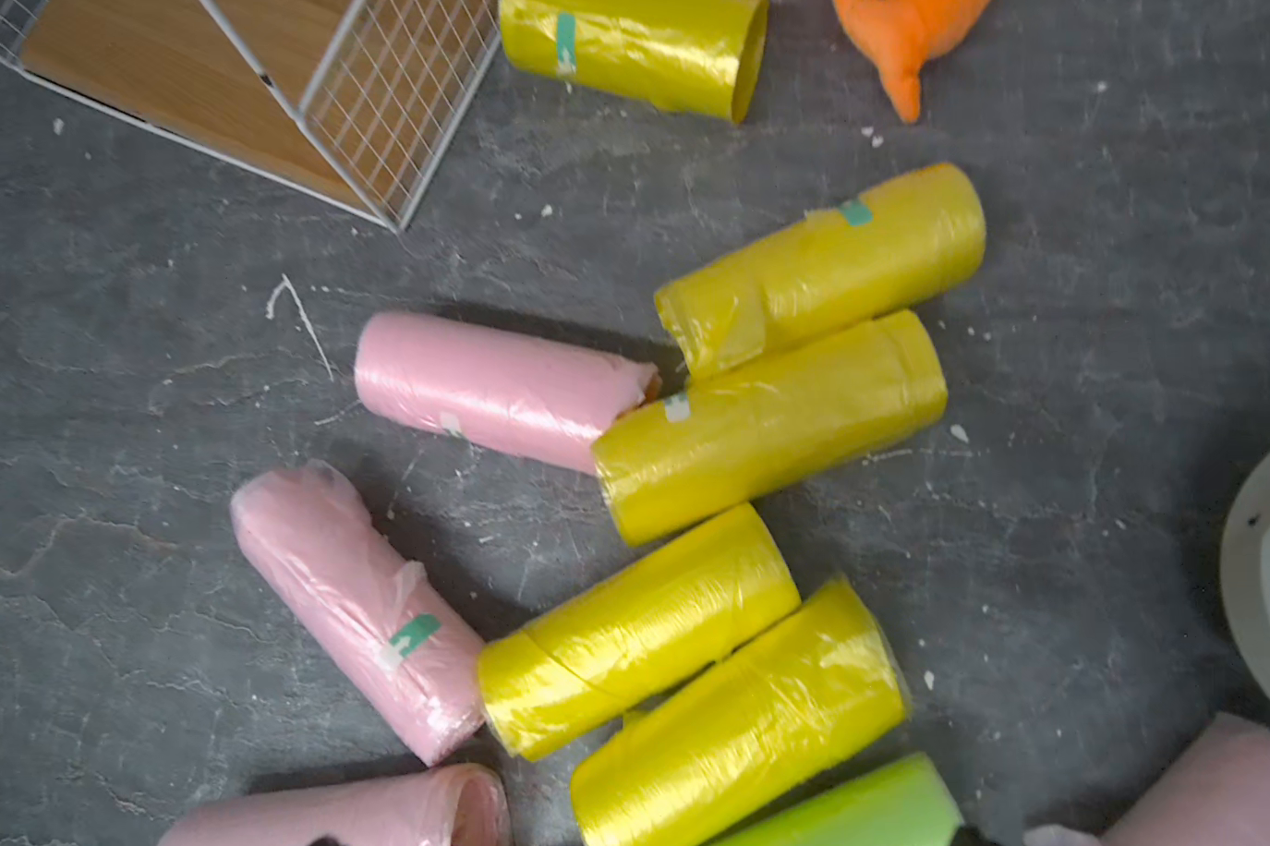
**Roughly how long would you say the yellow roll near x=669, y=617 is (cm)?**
close to 13.1cm

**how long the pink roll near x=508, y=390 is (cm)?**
Somewhere around 12.4cm.

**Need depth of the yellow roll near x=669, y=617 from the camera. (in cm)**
Depth: 24.7cm.

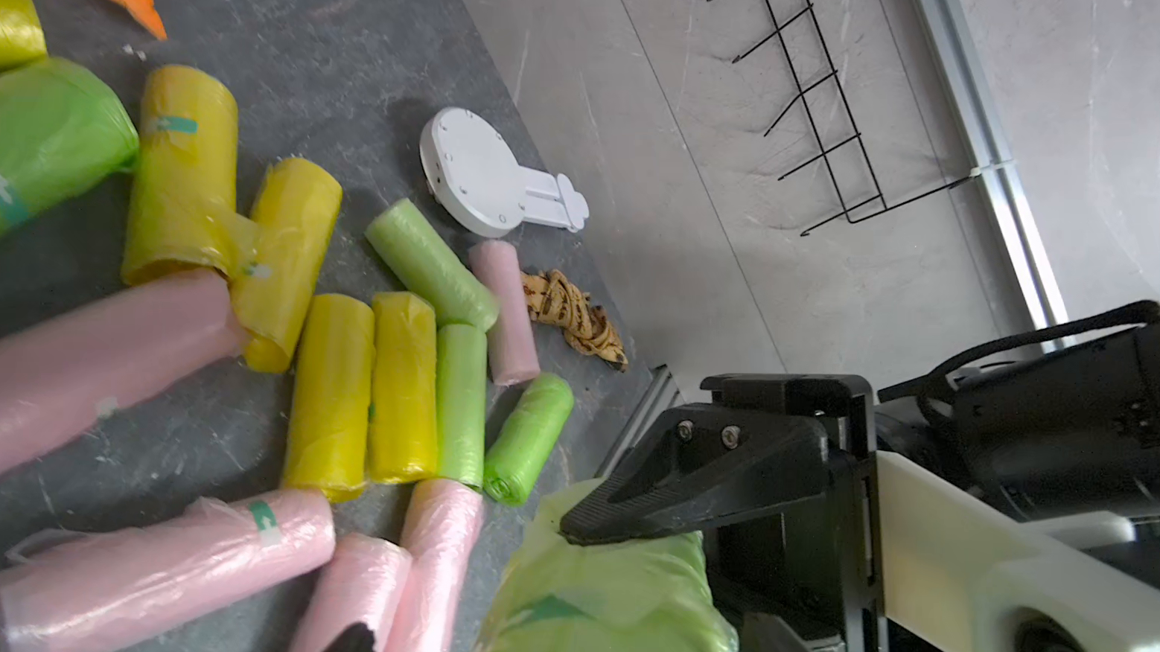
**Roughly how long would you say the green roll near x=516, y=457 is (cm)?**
close to 13.8cm

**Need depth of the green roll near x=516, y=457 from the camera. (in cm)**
Depth: 45.6cm.

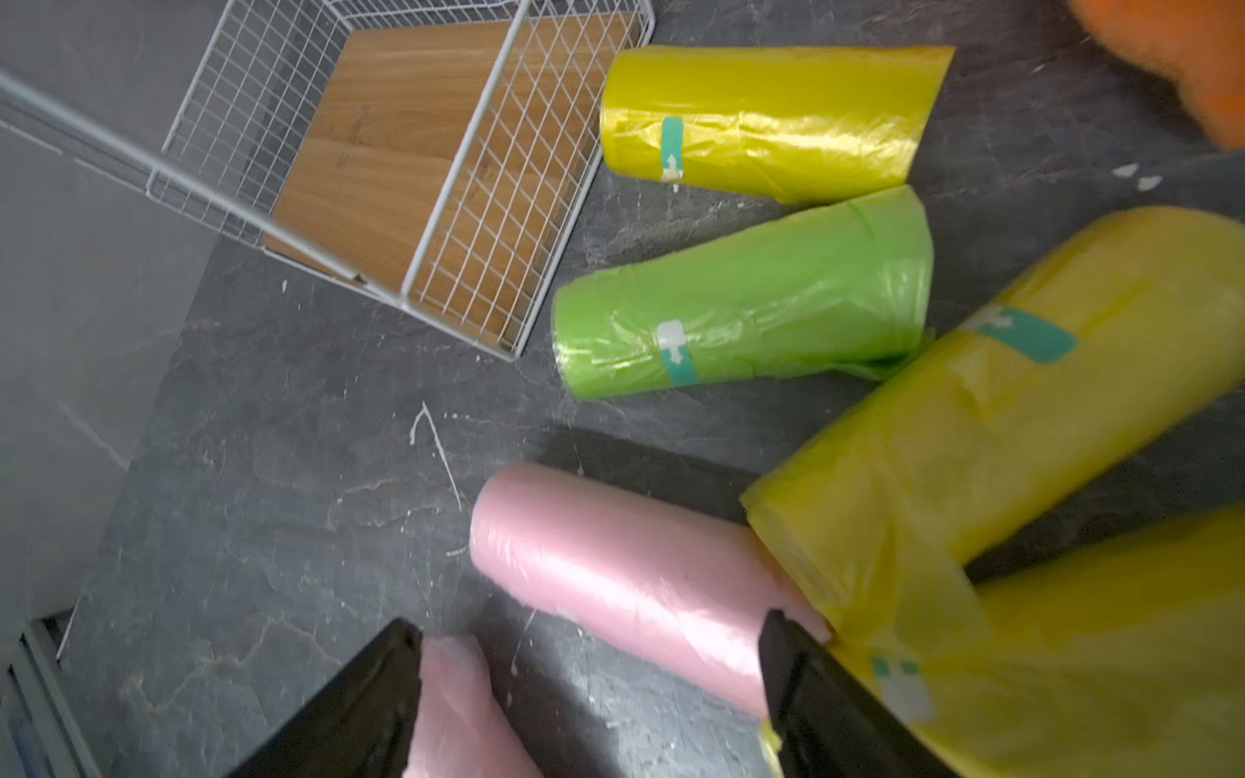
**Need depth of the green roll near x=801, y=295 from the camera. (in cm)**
Depth: 14.5cm.

